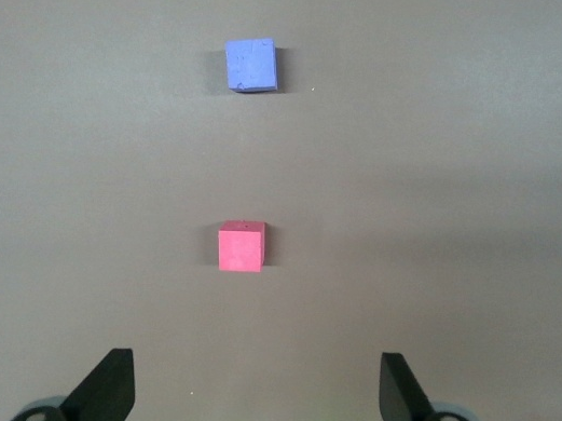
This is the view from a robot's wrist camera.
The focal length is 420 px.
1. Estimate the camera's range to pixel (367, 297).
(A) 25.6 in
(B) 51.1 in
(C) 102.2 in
A
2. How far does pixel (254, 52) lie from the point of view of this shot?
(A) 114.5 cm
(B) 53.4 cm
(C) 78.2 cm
B
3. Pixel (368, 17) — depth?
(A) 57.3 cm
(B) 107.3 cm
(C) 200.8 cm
A
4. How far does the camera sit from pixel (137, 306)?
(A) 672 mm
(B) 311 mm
A
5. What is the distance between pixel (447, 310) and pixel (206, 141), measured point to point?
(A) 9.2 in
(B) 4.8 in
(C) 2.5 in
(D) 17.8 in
D
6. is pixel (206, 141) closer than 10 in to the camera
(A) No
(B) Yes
A
